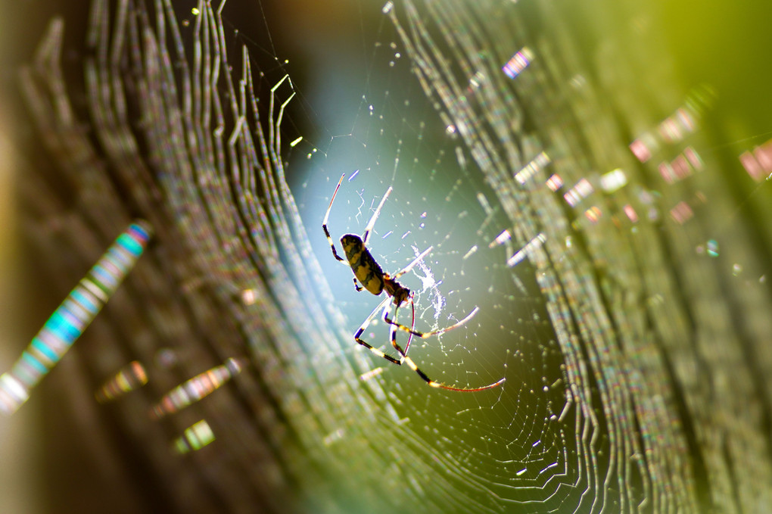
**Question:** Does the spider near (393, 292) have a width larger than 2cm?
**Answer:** Yep

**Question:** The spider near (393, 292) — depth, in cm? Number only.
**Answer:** 15

